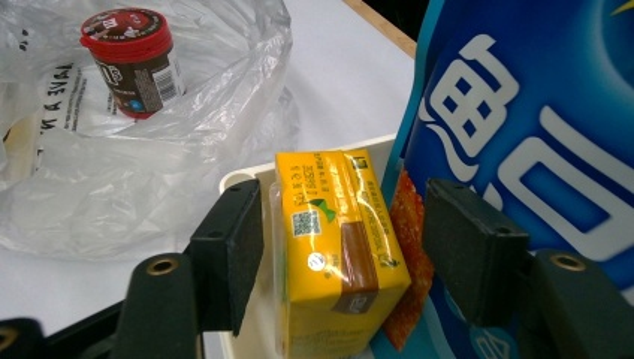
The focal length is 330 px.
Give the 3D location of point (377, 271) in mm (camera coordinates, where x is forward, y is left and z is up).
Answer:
(107, -20, -30)

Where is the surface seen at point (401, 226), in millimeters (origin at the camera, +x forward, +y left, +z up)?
(141, -37, -20)

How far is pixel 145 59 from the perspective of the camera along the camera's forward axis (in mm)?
263

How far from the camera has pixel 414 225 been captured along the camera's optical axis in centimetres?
12.2

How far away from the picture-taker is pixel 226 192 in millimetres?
95

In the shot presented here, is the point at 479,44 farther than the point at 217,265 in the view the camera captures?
Yes

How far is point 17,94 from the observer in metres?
0.224

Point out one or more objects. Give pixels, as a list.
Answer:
- orange packet (407,262)

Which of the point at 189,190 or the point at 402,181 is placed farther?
the point at 189,190

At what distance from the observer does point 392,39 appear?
0.474m

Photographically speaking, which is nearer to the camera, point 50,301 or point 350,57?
point 50,301

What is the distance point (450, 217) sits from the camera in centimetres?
8.1

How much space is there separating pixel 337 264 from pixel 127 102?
26.9cm

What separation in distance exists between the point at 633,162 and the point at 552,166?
0.61 inches

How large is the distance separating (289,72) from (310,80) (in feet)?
0.089

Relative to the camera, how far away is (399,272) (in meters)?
0.099

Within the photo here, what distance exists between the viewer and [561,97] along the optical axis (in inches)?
3.17

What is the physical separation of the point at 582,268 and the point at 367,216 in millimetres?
65
